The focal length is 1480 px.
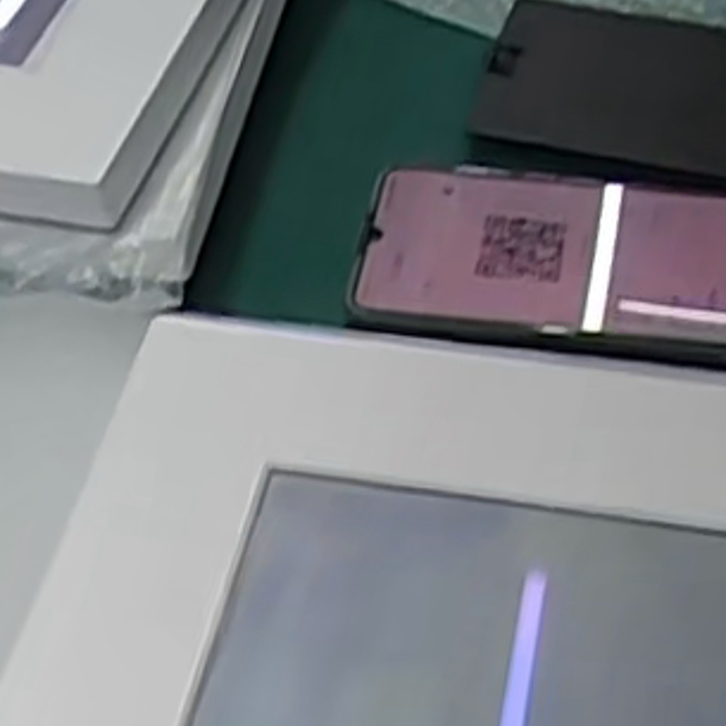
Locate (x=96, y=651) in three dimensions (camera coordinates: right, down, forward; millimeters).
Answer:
(-69, 75, 395)

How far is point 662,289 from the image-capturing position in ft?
1.579

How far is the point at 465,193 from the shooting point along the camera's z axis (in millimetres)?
512

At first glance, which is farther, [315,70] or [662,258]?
[315,70]

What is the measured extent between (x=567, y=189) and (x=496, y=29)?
9.4 centimetres

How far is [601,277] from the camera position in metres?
0.479

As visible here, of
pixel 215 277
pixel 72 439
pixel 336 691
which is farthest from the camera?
pixel 215 277

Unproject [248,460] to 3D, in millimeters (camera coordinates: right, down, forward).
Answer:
(-32, 28, 424)

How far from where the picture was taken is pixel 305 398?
43.4 centimetres

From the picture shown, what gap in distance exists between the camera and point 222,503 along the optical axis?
0.420m

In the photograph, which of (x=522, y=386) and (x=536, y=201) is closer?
(x=522, y=386)

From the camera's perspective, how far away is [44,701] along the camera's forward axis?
38.6cm

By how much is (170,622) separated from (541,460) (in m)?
0.111

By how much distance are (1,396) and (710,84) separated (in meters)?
0.278

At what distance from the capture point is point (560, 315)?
48.0 centimetres

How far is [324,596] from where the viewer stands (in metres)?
0.393

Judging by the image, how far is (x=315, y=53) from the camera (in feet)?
1.903

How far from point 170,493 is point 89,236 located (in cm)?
10.3

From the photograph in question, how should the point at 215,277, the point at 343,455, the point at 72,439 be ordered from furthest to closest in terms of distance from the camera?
the point at 215,277 > the point at 72,439 > the point at 343,455

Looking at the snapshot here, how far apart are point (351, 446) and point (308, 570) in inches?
1.64

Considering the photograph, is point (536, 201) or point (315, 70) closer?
point (536, 201)

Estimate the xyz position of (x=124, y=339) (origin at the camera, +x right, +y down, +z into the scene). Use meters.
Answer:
(-0.073, -0.007, 0.470)
